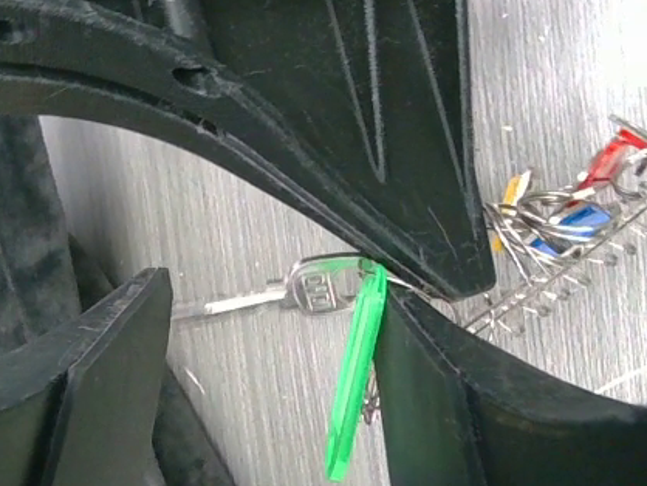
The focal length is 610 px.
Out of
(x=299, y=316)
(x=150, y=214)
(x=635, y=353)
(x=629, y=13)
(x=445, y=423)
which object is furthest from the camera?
(x=150, y=214)

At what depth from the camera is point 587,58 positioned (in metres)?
0.32

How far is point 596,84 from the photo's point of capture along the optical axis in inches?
12.55

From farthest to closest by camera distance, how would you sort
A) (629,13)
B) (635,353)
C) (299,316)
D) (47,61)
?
(299,316), (635,353), (629,13), (47,61)

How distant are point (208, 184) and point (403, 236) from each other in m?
0.33

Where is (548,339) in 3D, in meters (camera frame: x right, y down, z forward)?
(0.124, 0.053, 0.349)

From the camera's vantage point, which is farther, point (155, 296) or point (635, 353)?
point (635, 353)

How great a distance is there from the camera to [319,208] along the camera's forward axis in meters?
0.13

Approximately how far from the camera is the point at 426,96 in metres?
0.14

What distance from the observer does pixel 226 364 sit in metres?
0.46

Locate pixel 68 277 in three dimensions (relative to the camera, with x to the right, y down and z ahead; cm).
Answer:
(-17.1, 2.3, 39.6)

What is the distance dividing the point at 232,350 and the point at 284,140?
0.35 m

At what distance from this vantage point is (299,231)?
410 millimetres

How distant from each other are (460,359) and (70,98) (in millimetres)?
91

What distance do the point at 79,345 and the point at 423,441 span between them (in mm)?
54

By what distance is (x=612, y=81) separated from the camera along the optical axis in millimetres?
315

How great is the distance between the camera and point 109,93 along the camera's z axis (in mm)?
119

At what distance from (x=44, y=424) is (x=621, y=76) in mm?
325

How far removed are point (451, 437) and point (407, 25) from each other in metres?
0.09

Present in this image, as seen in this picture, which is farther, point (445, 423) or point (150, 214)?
point (150, 214)

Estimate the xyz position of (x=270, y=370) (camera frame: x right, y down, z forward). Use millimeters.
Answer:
(-39, 91, 439)

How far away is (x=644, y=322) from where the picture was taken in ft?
1.07

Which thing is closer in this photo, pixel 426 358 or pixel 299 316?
pixel 426 358
